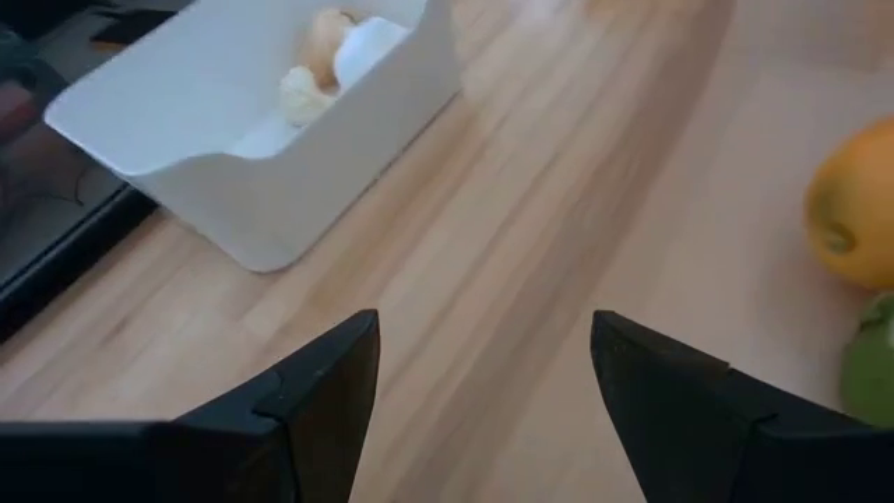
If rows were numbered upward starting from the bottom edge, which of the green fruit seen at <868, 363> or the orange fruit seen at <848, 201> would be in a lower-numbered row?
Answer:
the green fruit
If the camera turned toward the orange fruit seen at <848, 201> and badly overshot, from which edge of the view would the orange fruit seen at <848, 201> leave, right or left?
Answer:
left
